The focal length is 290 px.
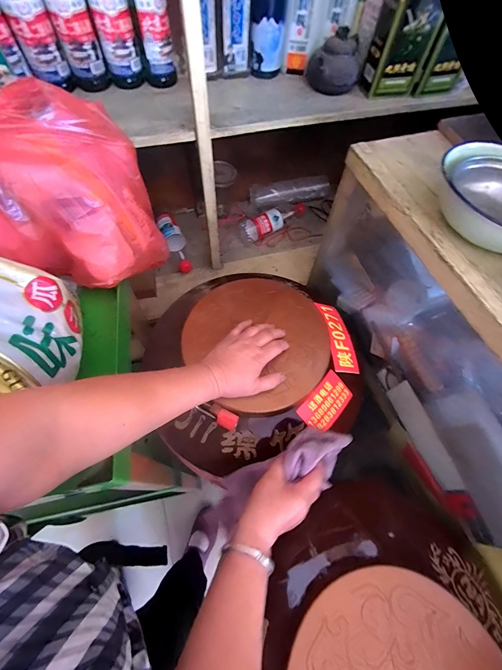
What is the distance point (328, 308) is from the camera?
0.584m

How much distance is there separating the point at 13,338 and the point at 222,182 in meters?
0.674

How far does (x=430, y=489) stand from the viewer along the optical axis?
0.493 meters

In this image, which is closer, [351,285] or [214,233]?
[351,285]

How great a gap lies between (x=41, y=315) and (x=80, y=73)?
49.5 centimetres

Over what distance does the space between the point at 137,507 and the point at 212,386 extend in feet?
2.954

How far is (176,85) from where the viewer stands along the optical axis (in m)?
0.576

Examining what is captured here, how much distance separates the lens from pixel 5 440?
20.1 centimetres

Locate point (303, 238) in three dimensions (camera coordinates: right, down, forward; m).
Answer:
(0.161, -0.292, 0.883)

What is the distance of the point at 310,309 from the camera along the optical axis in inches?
19.11

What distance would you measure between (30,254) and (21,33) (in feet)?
1.220

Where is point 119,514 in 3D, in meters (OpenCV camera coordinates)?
(-0.451, 0.616, 0.997)

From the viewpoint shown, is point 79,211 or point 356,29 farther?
point 356,29

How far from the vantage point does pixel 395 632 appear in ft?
0.993

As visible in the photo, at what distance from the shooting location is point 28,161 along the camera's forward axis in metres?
0.364

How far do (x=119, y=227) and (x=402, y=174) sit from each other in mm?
419

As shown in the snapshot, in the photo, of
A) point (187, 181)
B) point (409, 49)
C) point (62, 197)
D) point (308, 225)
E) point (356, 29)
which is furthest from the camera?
point (308, 225)

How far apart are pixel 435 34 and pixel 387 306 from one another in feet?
1.577

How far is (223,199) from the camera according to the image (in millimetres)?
895

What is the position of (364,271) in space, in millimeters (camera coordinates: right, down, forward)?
(241, -136, 617)

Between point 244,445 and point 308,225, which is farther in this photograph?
point 308,225

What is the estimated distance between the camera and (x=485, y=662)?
0.297 metres

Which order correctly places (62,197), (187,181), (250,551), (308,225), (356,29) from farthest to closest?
(308,225)
(187,181)
(356,29)
(62,197)
(250,551)
